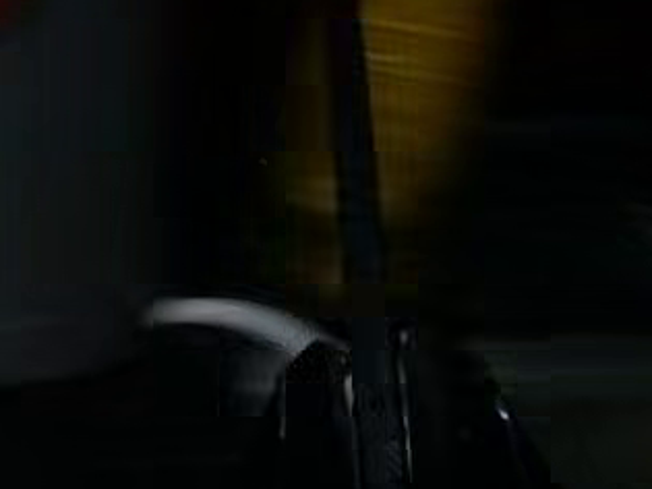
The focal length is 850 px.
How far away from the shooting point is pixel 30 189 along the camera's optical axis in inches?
9.88

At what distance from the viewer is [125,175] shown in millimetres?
275

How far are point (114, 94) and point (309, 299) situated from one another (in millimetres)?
153

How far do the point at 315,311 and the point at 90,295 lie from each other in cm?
11.9

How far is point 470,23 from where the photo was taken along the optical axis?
336mm

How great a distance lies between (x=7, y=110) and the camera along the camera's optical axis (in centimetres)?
23.4

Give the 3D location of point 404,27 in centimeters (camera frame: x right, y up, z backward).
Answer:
(3.1, 8.6, -33.2)

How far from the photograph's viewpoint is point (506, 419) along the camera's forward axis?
8.1 centimetres

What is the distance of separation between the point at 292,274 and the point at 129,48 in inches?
5.94

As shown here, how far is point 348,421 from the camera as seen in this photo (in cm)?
8.3

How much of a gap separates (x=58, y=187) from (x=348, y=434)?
19.7cm

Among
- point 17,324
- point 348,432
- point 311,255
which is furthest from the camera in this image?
point 311,255

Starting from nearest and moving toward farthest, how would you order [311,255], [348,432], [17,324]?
[348,432] < [17,324] < [311,255]

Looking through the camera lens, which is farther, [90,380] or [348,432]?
[90,380]

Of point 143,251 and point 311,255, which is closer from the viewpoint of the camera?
point 143,251

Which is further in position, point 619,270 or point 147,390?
point 619,270

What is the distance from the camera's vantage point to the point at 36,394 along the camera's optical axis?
0.30 metres

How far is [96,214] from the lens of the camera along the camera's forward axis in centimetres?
27.1

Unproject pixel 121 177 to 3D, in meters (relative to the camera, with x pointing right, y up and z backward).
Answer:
(-0.068, 0.022, -0.273)

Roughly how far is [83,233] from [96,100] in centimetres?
4.6

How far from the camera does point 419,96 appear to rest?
0.35 meters

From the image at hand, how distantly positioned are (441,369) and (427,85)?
0.27 metres

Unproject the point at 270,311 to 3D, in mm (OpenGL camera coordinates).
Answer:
(-25, -29, -367)
